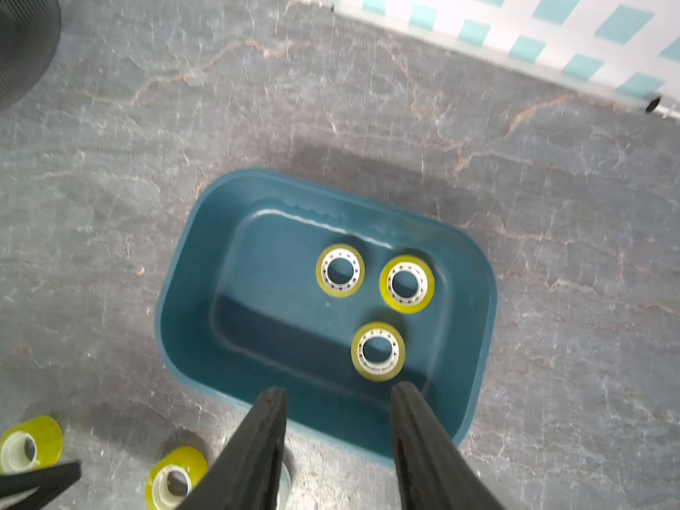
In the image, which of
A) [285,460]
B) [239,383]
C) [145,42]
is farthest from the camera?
[145,42]

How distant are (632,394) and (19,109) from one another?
2.240 feet

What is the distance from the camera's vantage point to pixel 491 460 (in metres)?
0.251

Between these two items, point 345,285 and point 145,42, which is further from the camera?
point 145,42

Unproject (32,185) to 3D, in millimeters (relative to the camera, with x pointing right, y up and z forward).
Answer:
(-338, 71, 309)

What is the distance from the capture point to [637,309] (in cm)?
26.0

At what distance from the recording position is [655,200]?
10.66 inches

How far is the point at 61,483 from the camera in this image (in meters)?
0.232

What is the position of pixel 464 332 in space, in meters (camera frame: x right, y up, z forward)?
(0.099, -0.058, 0.229)

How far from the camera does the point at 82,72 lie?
12.76 inches

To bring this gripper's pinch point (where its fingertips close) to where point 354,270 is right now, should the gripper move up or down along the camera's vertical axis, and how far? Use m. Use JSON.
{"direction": "up", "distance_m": 0.036}

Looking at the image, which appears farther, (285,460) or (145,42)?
(145,42)

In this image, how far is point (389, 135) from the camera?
29.4 centimetres

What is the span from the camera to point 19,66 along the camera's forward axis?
1.076ft

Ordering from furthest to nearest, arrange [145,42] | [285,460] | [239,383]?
[145,42] → [285,460] → [239,383]

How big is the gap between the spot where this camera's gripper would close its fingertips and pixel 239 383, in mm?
153

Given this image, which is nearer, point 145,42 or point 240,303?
point 240,303

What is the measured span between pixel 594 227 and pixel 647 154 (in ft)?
0.291

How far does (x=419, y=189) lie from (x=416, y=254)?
2.45 inches

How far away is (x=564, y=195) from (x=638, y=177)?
7.2cm

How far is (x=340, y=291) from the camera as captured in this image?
257mm

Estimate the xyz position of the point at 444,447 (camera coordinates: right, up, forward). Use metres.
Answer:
(0.024, -0.042, 0.068)

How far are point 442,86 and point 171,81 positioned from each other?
0.978 feet

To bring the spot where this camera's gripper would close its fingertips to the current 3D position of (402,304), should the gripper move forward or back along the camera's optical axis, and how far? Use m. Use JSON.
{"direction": "forward", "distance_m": 0.159}

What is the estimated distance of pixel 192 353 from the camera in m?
0.234

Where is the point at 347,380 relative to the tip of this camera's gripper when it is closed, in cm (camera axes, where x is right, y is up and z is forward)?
(0.6, -5.7, 16.5)

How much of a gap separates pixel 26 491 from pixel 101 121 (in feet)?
1.061
